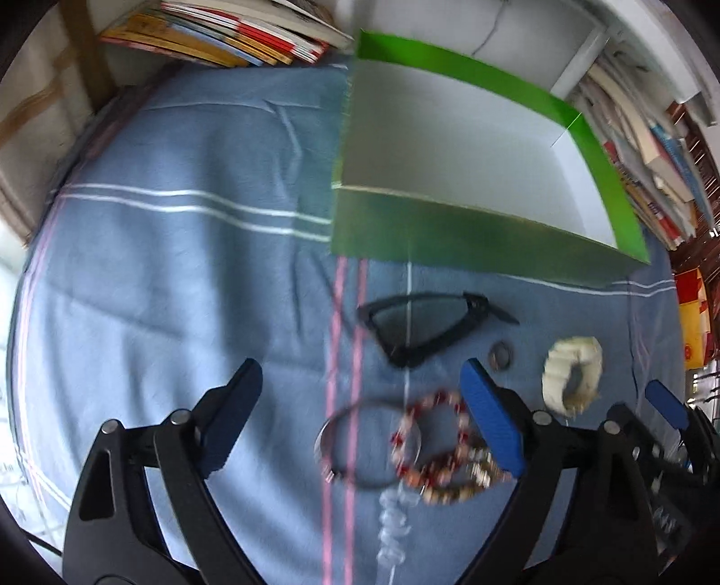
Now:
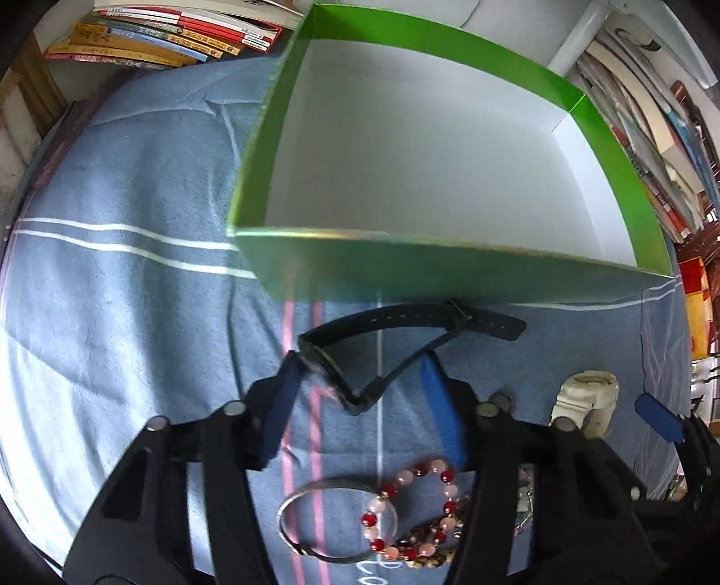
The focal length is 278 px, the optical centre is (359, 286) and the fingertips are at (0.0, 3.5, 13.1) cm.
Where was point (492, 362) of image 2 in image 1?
[495, 322]
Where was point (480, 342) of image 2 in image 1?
[485, 304]
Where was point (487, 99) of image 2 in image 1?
[497, 118]
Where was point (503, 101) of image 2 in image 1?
[511, 120]
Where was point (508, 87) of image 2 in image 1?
[516, 109]
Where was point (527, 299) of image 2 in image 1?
[524, 273]
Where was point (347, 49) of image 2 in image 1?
[385, 70]
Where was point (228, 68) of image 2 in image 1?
[281, 74]
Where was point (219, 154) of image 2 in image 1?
[281, 145]
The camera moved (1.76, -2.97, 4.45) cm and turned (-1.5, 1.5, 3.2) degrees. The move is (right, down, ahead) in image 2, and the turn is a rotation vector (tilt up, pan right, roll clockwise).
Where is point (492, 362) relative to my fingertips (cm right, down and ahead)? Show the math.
Same point in image 1: (495, 322)
Lens distortion: too large to triangulate
Estimated depth ≈ 14.0 cm
Right of the camera ≈ 7.5 cm
Down from the camera ≈ 4.3 cm
From the fingertips = (right, down, depth) - fingertips = (7.5, 4.3, 14.0) - (0.0, 3.5, 13.1) = (7.5, 0.8, 0.9) cm
Between the fingers? no
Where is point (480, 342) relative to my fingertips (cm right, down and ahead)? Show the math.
Same point in image 1: (485, 304)
Lens distortion: too large to triangulate
Estimated depth ≈ 14.3 cm
Right of the camera ≈ 6.8 cm
Down from the camera ≈ 3.2 cm
From the fingertips = (right, down, depth) - fingertips = (6.8, 3.2, 14.3) - (0.0, 3.5, 13.1) = (6.8, -0.3, 1.2) cm
Between the fingers? no
